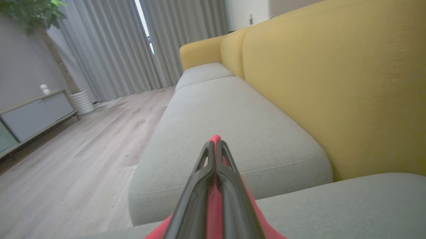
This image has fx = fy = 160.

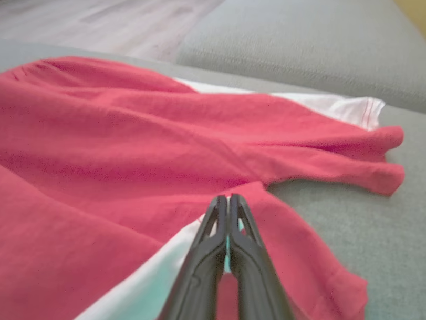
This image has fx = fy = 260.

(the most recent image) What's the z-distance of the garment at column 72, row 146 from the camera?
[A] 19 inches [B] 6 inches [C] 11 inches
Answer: B
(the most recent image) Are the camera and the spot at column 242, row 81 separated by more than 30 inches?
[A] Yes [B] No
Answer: B
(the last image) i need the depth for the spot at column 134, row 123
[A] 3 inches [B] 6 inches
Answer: B
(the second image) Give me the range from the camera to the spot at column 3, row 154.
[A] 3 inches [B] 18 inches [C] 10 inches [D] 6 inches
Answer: D
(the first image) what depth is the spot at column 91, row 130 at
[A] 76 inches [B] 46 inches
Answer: A
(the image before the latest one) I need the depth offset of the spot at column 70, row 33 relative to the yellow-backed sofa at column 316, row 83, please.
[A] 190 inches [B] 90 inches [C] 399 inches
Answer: B
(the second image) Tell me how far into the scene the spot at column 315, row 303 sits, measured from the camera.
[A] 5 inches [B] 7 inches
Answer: A
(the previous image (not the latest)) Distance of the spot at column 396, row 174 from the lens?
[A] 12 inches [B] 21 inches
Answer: A
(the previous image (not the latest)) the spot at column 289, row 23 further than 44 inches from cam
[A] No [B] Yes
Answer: A
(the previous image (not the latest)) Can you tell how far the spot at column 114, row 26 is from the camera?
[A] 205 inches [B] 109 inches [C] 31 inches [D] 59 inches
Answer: B
